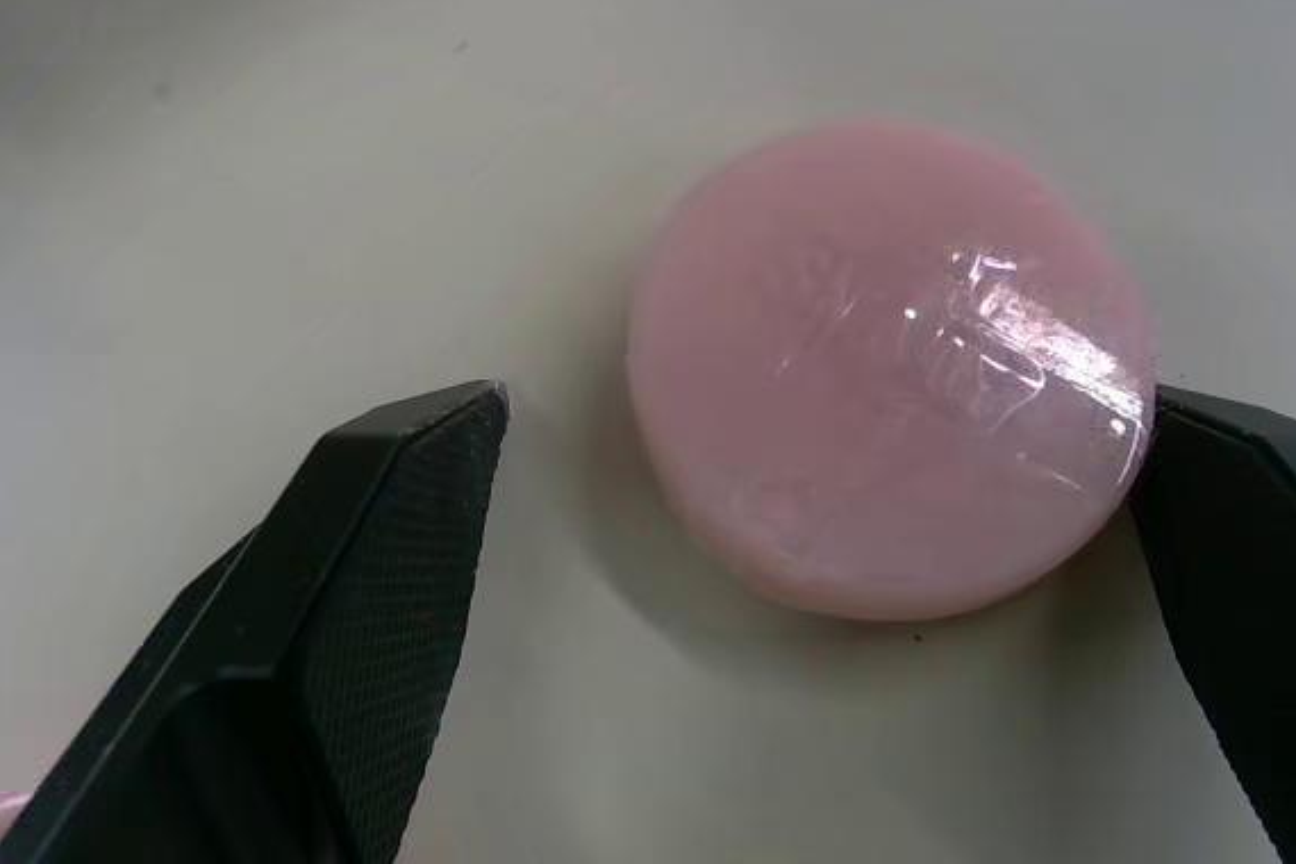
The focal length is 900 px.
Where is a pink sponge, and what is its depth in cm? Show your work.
Location: (894, 369)
Edges: (628, 370), (1151, 370)
Apparent size = 1151 - 628 = 523 px
Real size: about 5.0 cm
Distance from the camera = focal length * real size / apparent size = 900 * 5.0 / 523 = 8.6 cm
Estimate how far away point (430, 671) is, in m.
0.076
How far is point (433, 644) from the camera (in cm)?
7.7
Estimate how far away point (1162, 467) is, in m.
0.084
